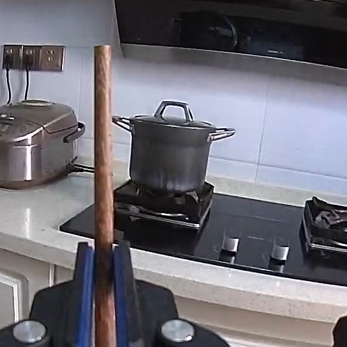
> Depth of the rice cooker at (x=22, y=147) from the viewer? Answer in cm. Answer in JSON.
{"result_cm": 97.0}
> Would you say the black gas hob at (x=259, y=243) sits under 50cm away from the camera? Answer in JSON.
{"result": false}
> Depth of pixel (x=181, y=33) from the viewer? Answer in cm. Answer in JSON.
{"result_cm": 104.4}
